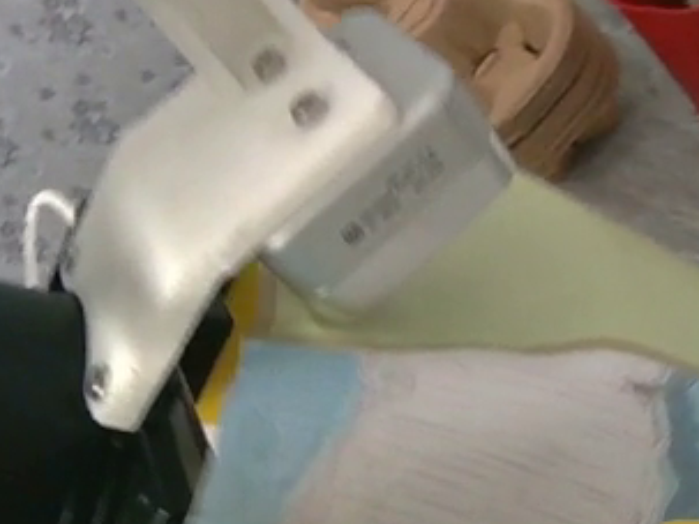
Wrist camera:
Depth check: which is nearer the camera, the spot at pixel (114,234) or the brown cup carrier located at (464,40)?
the spot at pixel (114,234)
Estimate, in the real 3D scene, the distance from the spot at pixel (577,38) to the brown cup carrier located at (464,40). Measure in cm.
8.7 cm
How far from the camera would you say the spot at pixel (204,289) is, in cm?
13.7 cm
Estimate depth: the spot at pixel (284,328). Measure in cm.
15.8 cm
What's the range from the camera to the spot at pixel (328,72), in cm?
13.7 cm
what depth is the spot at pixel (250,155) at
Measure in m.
0.139 m
